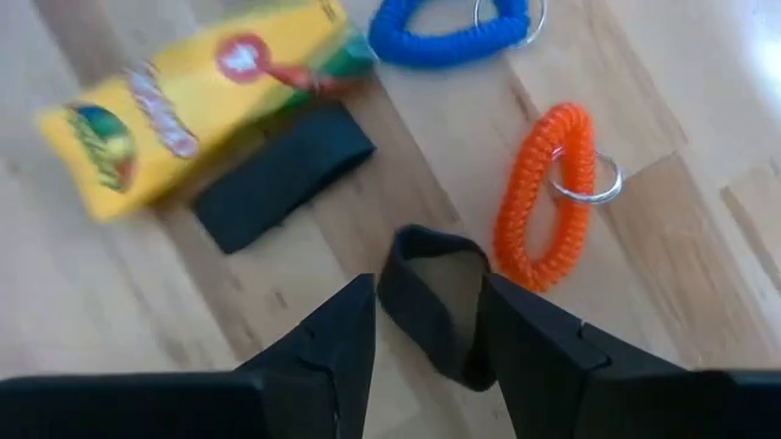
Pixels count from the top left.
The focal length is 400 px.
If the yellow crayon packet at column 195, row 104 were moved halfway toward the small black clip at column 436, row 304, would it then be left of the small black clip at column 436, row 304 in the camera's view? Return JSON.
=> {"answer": "yes"}
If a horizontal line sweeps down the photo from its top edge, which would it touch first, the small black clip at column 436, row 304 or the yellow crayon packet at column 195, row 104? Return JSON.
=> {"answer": "the yellow crayon packet"}
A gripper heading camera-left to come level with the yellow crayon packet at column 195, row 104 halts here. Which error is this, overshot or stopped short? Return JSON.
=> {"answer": "stopped short"}
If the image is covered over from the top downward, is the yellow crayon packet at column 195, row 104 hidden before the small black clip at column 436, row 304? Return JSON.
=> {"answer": "yes"}
